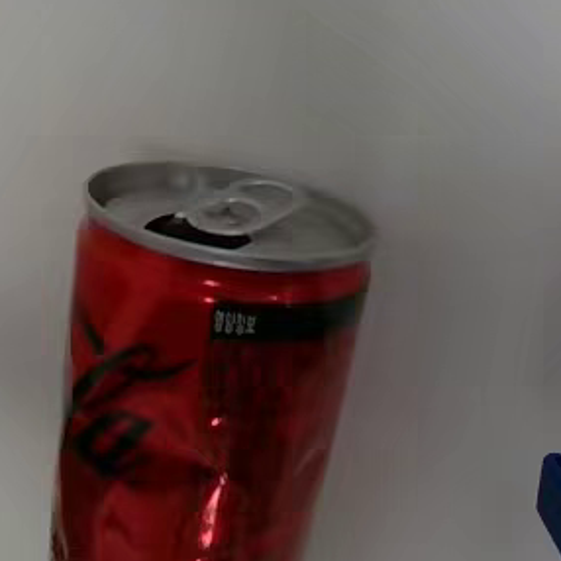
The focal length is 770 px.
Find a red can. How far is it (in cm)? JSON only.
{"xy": [206, 450], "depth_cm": 12.6}
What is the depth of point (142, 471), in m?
0.13
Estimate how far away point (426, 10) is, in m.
0.14
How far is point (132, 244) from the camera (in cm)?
12.0
